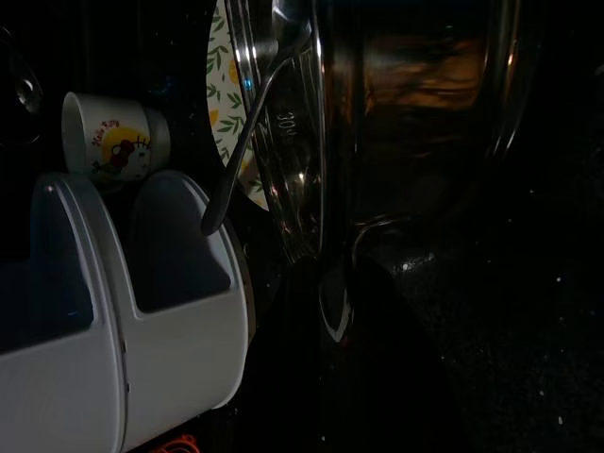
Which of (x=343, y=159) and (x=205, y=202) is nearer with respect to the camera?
(x=343, y=159)

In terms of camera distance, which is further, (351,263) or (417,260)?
(417,260)

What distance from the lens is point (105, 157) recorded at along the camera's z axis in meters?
0.34

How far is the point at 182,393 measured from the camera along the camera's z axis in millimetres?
268

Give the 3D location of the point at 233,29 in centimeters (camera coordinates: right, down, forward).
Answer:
(-3.6, -10.0, 19.3)

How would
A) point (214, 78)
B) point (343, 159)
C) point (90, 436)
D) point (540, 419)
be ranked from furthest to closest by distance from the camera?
point (214, 78)
point (90, 436)
point (540, 419)
point (343, 159)

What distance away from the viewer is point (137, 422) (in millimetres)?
246

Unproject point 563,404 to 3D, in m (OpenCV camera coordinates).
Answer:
(0.109, 0.075, 0.159)

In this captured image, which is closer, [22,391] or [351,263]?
[351,263]

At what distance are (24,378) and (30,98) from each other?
0.31 metres

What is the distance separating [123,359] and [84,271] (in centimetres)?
5.9

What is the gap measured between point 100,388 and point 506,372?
219 mm

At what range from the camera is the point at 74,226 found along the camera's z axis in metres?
0.24

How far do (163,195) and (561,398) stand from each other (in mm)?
328

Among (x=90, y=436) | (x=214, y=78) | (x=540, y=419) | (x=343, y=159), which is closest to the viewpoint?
(x=343, y=159)

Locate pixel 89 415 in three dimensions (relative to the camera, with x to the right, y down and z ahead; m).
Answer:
(-0.125, 0.110, 0.220)

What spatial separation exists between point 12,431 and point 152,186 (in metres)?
0.23

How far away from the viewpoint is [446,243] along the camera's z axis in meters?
0.19

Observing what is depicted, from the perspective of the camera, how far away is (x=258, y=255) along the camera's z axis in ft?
0.99

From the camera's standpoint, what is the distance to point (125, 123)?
341 mm

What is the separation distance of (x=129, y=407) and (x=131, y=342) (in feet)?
0.14

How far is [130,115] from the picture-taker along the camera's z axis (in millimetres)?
345

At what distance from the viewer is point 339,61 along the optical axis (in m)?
0.07
